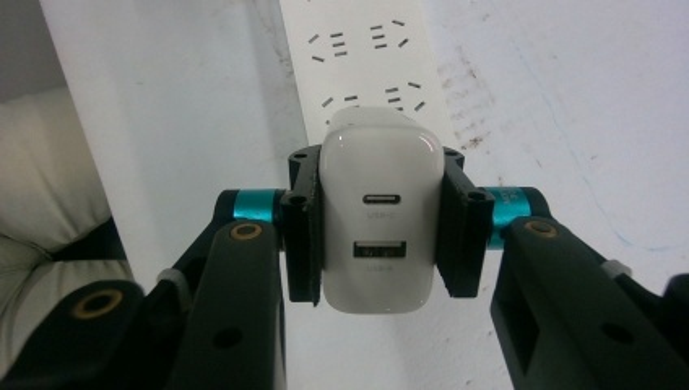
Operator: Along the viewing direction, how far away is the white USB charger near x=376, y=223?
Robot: 101 millimeters
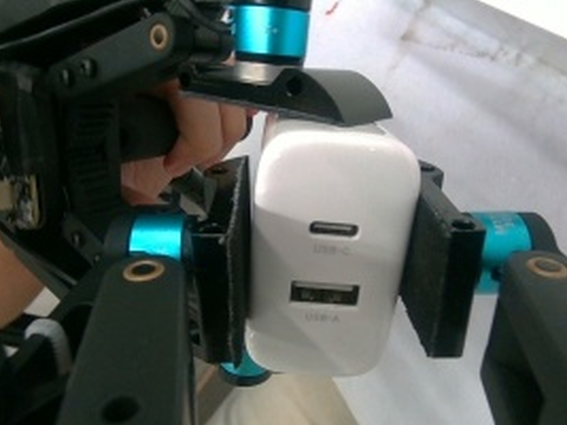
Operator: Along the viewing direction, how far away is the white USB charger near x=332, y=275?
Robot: 83 millimeters
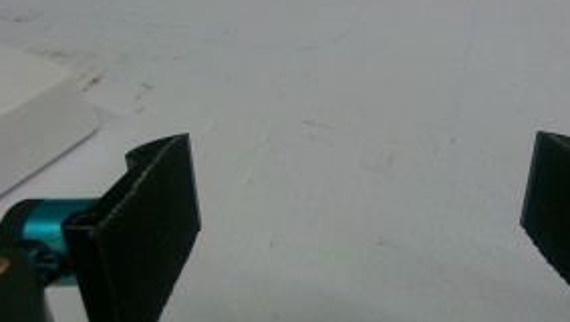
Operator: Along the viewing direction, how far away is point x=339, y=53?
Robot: 249 millimeters
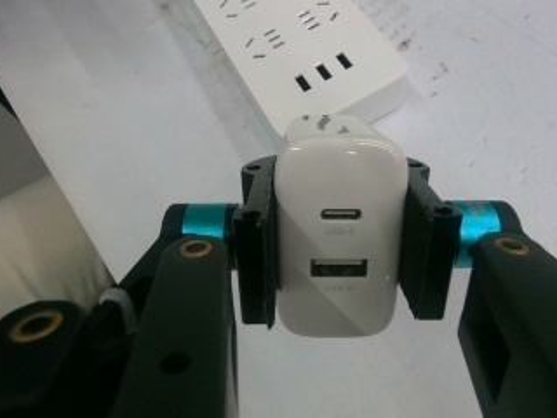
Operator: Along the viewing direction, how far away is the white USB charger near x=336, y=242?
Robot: 100 millimeters
